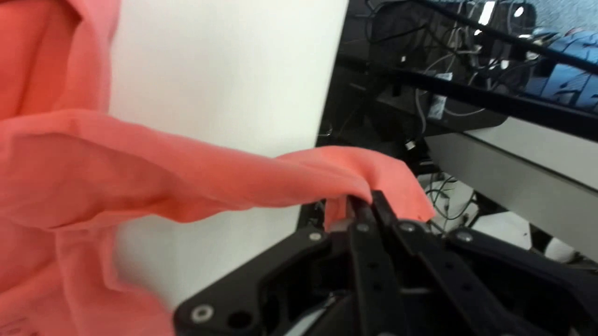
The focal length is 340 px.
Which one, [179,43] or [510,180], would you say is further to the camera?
[510,180]

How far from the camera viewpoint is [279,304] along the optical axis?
10.3 cm

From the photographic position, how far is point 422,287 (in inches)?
3.95

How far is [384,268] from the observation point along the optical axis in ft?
0.315

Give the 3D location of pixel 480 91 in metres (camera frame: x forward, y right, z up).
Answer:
(0.476, 0.251, 0.108)

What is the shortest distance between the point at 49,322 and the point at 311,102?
251 millimetres

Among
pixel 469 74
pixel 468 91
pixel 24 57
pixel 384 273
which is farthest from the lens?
pixel 469 74

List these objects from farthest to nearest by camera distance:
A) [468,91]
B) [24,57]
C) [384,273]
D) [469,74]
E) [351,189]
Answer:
[469,74], [468,91], [24,57], [351,189], [384,273]

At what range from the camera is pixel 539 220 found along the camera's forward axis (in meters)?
0.724

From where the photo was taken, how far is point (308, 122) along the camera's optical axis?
0.268 m

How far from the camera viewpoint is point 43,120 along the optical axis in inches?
6.64

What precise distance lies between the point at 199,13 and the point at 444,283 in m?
0.201

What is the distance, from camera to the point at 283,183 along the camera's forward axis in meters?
0.163

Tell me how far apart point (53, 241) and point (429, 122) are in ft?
2.134

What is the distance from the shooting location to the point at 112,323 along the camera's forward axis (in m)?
0.251

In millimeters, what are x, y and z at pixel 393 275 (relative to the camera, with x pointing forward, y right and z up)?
(94, 25, -29)

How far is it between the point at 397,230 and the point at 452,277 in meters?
0.034

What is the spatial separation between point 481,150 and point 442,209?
31.9cm

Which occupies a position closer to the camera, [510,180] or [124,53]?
[124,53]

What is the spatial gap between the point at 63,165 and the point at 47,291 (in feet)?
0.349

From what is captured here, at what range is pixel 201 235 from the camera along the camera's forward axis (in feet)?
0.897

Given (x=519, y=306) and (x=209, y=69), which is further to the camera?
(x=209, y=69)

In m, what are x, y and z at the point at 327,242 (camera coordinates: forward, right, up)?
(0.119, 0.009, -0.026)
